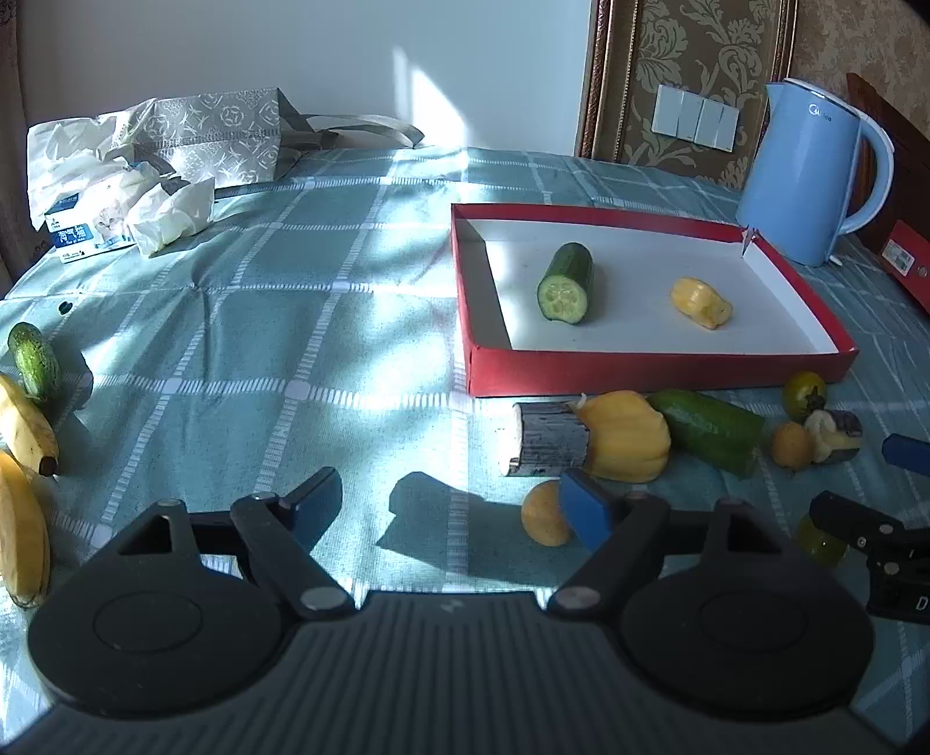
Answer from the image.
**Question:** Report x, y, z in cm for the small cucumber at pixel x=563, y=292, relative to the camera, with axes x right, y down, z forward.
**Answer:** (7.1, -4.8, 26.6)

**Question:** What are the coordinates, in cm, of the blue kettle in a camera-centered frame with axes x right, y down, z forward?
**Answer:** (43.3, -22.8, 37.0)

